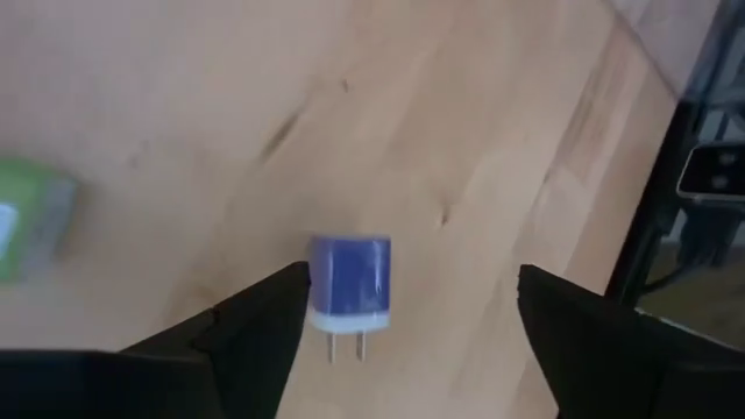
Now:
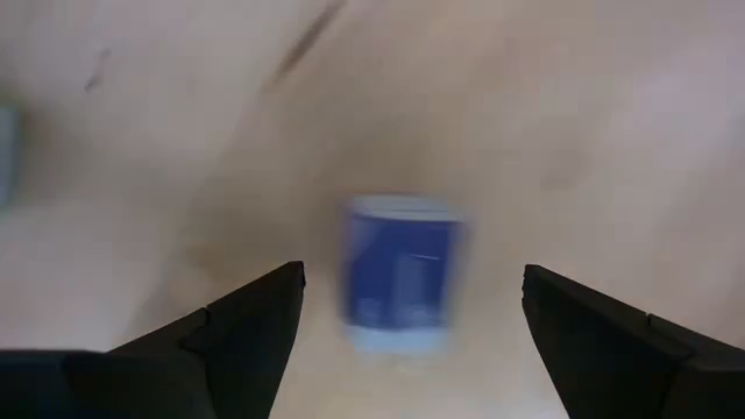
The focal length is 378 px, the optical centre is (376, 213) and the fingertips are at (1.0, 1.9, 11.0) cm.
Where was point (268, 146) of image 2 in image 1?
[255, 203]
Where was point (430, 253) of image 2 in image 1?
[371, 261]
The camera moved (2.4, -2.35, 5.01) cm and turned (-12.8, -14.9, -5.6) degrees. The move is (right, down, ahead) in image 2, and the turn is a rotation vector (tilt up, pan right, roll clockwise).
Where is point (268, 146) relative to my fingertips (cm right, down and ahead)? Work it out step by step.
Same point in image 1: (255, 203)
Lens distortion: small
Corrected for the turn = (255, 203) rotated by (12.8, 14.9, 5.6) degrees = (361, 112)
Parallax in x = 361 - 268 = 93 px
Pixels from centre = 361 - 376 = -15 px
Depth = (focal length * move right - pixels from centre * move ahead) / parallax = (378 * 2.4 - (-15) * 5.01) / 93 = (907.2 - (-75.15)) / 93 = 982.35 / 93 = 10.6 cm
Right of the camera = (x - centre x) * depth / focal length = (268 - 376) * 10.6 / 378 = -3.0 cm
Down from the camera = (y - centre y) * depth / focal length = (146 - 213) * 10.6 / 378 = -1.9 cm
From the fingertips = (right, down, depth) - fingertips = (-3.0, -1.9, 10.6) - (1.0, 1.9, 11.0) = (-4.0, -3.8, -0.4) cm
If I closed now, would that point be between the fingertips? no
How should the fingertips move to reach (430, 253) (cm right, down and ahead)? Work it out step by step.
Same point in image 1: (371, 261)
Lens distortion: small
Corrected for the turn = (371, 261) rotated by (12.8, 14.9, 5.6) degrees = (471, 180)
Parallax in y = 180 - 253 = -73 px
Pixels from centre = 180 - 213 = -33 px
Depth = (focal length * move down - pixels from centre * move ahead) / parallax = (378 * (-2.35) - (-33) * 5.01) / (-73) = (-888.3 - (-165.33)) / (-73) = -722.97 / (-73) = 9.9 cm
Right of the camera = (x - centre x) * depth / focal length = (430 - 376) * 9.9 / 378 = 1.4 cm
Down from the camera = (y - centre y) * depth / focal length = (253 - 213) * 9.9 / 378 = 1.0 cm
From the fingertips = (right, down, depth) - fingertips = (1.4, 1.0, 9.9) - (1.0, 1.9, 11.0) = (0.4, -0.9, -1.1) cm
If I closed now, would that point be between the fingertips? maybe
